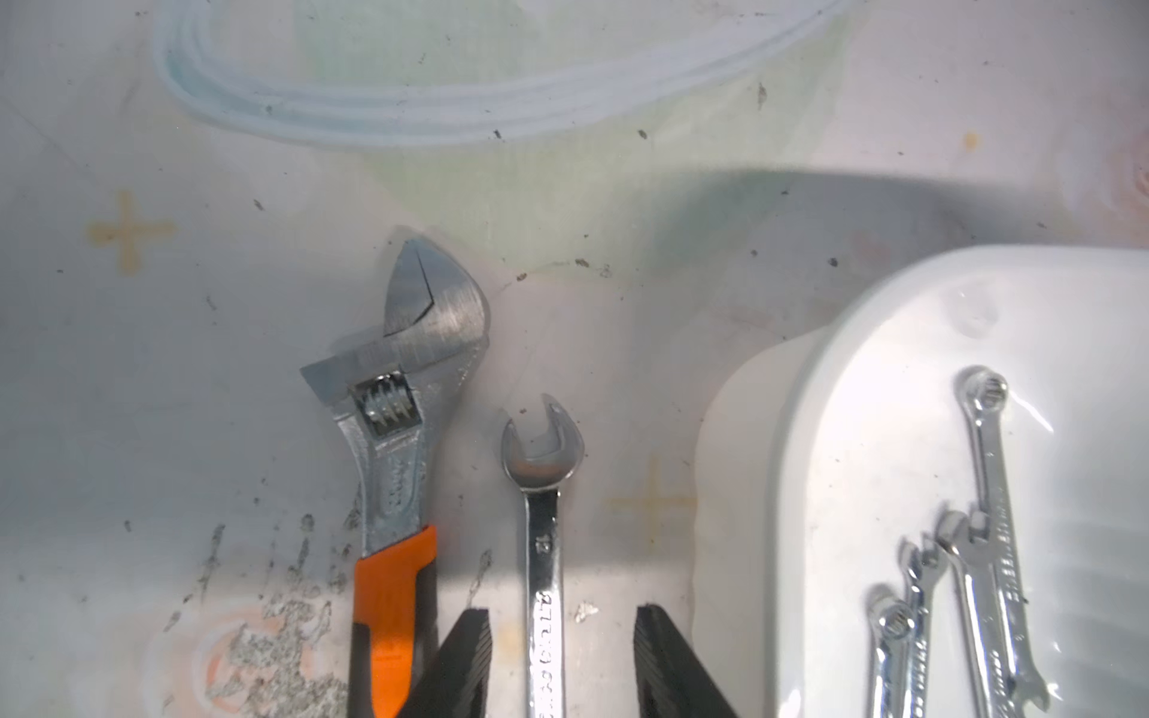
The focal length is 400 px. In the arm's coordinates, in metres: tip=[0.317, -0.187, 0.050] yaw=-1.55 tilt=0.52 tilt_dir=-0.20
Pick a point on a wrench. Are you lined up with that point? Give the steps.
Wrench: at (543, 560)
Where the gripper would land: (548, 551)
Gap right in the picture ≈ -0.001 m
Gap up in the picture ≈ -0.002 m
Picture right, in the arm's axes = (cos(yaw), sin(yaw)) = (cos(-1.55), sin(-1.55)) = (0.021, -1.000)
Picture up, in the arm's axes = (-sin(yaw), cos(yaw)) = (1.000, 0.021)
Move = gap right * picture right + gap up * picture up = -0.001 * (0.021, -1.000) + (-0.002) * (1.000, 0.021) = (-0.002, 0.001) m
Target = tip + move = (0.317, -0.187) + (-0.002, 0.001) = (0.315, -0.186) m
Distance to move = sqrt((-0.002)^2 + 0.001^2) = 0.002 m
Lined up (within 0.02 m)? 0.002 < 0.02, so yes
